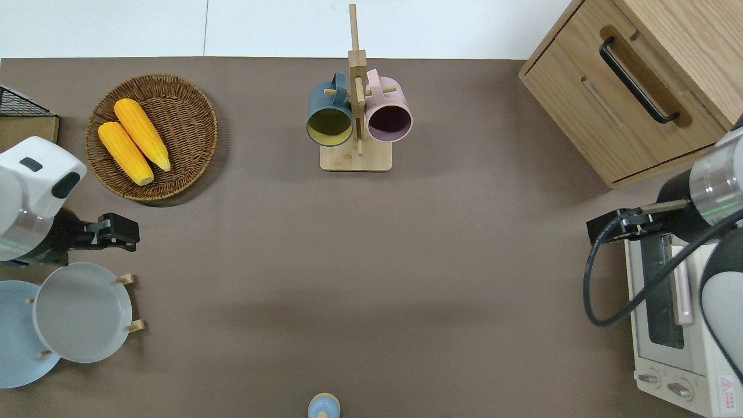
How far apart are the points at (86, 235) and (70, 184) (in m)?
0.090
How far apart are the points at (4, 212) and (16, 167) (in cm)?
6.2
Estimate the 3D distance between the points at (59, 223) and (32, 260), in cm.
5.1
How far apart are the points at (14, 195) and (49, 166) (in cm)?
5.0
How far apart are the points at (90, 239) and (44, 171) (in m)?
0.120
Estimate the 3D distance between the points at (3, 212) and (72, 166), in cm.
7.6
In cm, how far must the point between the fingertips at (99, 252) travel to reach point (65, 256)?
4.3
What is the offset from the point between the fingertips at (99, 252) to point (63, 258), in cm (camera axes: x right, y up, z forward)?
-4.0, -0.6, -1.5
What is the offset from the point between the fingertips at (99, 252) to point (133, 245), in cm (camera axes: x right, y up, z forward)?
5.4, 1.1, -0.9
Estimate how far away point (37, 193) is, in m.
0.391
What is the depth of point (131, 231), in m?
0.536
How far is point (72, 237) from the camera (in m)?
0.459
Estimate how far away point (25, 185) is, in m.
0.388
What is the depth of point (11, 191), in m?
0.366
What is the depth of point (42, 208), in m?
0.396
